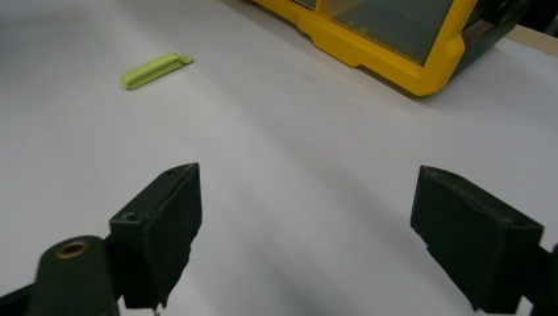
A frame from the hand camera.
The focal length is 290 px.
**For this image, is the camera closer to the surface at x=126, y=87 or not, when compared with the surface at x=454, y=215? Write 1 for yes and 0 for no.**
0

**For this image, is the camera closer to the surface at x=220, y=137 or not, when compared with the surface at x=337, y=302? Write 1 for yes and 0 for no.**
0

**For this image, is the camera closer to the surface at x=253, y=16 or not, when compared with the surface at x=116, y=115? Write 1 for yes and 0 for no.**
0

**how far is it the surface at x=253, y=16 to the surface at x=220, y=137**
0.189 meters

